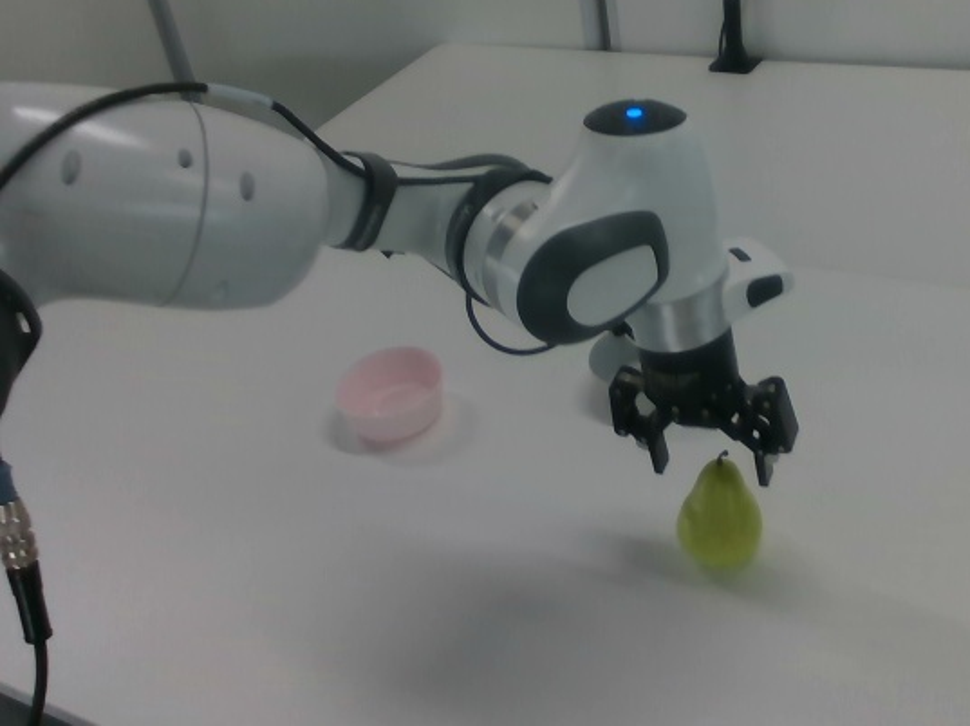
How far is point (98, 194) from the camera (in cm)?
51.5
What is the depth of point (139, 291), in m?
0.554
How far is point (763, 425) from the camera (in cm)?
88.1
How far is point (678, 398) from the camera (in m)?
0.833
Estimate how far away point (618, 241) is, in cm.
70.0
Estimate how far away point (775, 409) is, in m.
0.837
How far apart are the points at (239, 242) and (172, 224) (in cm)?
3.3
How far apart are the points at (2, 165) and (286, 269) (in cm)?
14.3
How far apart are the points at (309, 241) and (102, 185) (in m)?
0.111
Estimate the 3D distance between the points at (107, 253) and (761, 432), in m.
0.536
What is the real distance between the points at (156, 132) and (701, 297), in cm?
38.7
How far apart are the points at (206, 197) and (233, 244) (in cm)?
2.7
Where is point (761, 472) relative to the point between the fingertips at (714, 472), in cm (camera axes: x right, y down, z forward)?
3.3, -0.6, -3.8
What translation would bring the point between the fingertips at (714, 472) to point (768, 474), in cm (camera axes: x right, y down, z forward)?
4.0, -0.4, -3.4
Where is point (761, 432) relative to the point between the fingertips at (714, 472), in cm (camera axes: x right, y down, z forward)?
3.3, -3.9, -4.0
